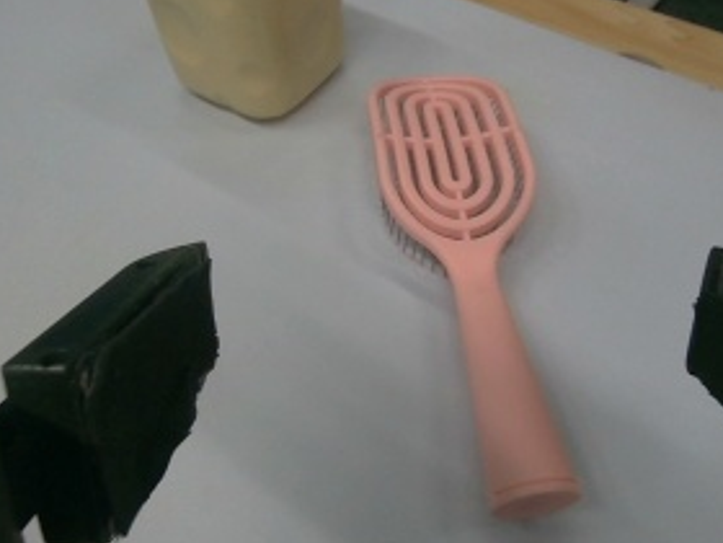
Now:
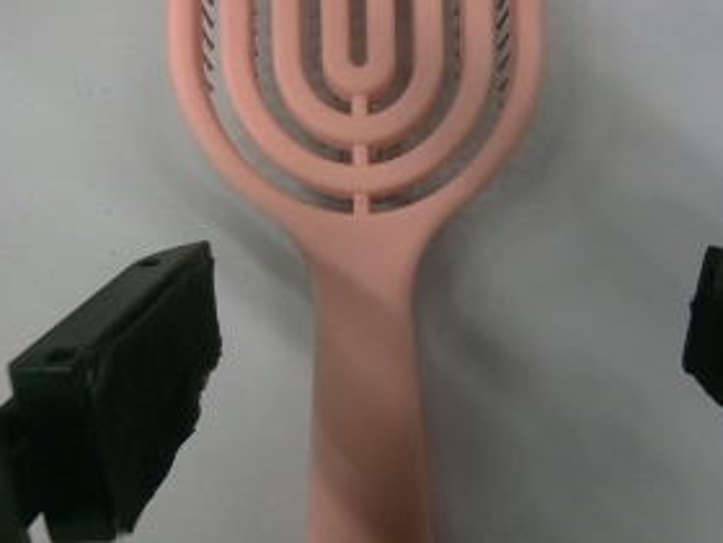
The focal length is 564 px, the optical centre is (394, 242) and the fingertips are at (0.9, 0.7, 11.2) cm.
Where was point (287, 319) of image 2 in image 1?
[429, 318]
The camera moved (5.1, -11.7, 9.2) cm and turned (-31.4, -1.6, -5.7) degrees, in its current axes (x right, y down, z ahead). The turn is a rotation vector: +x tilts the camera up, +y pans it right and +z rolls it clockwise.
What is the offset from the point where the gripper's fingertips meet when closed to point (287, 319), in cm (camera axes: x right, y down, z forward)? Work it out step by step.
In image 1: (429, 318)
Lens distortion: small
Corrected for the turn = (429, 318) rotated by (31.4, 1.6, 5.7) degrees = (457, -1)
Disparity in y = -1 - 319 = -320 px
Pixels from centre = -1 - 242 = -243 px
Depth = (focal length × move down - pixels from centre × move ahead) / disparity = (564 × (-11.7) - (-243) × 9.2) / (-320) = (-6598.8 - (-2235.6)) / (-320) = -4363.2 / (-320) = 13.6 cm
Right of the camera = (x - centre x) × depth / focal length = (287 - 394) × 13.6 / 564 = -2.6 cm
Down from the camera = (y - centre y) × depth / focal length = (319 - 242) × 13.6 / 564 = 1.9 cm
Offset = (right, down, depth) - fingertips = (-2.6, 1.9, 13.6) - (0.9, 0.7, 11.2) = (-3.5, 1.2, 2.4) cm
Would the fingertips close on that exact spot? no
